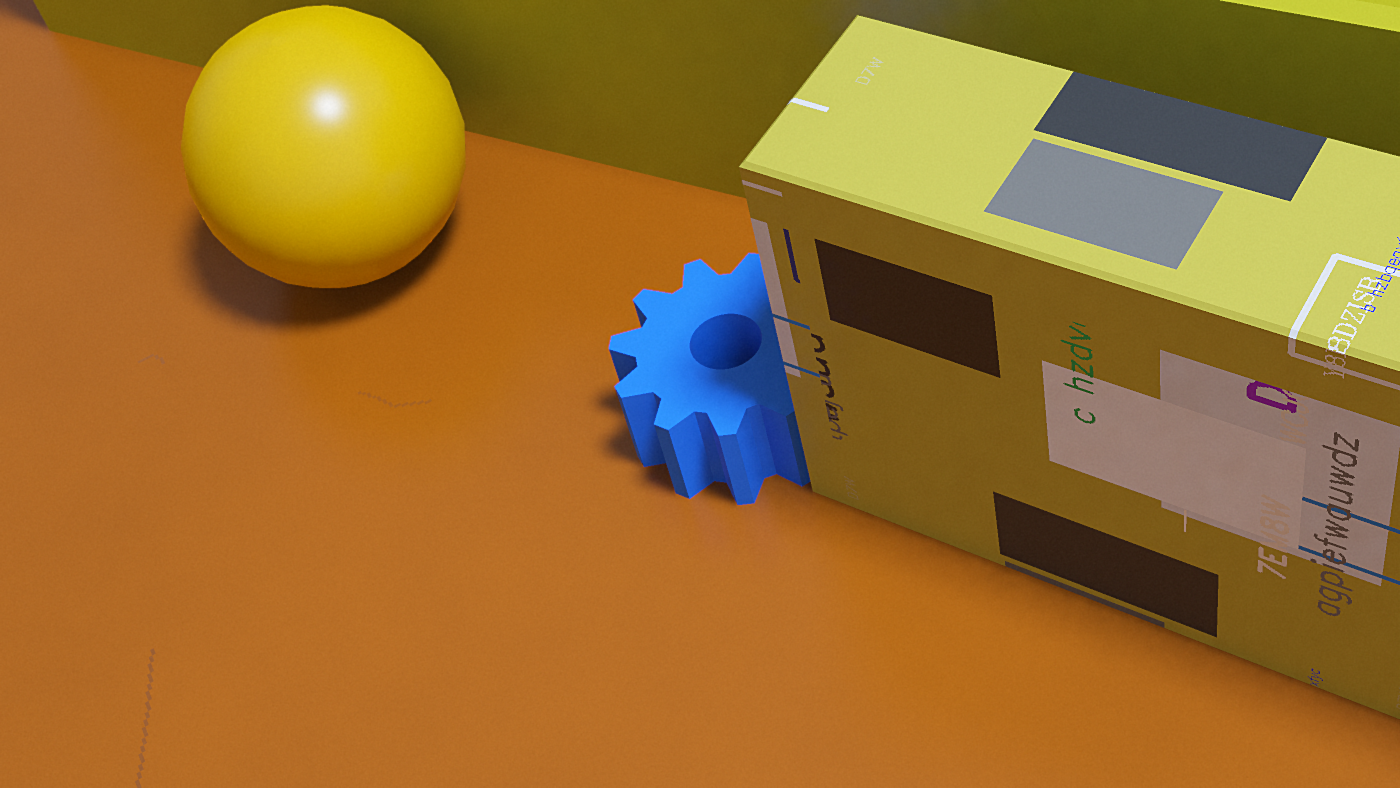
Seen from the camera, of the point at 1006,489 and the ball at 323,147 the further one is the ball at 323,147.
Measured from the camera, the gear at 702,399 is 362 mm away.
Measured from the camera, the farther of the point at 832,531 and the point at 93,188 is the point at 93,188.
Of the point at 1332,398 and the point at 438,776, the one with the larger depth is the point at 438,776.
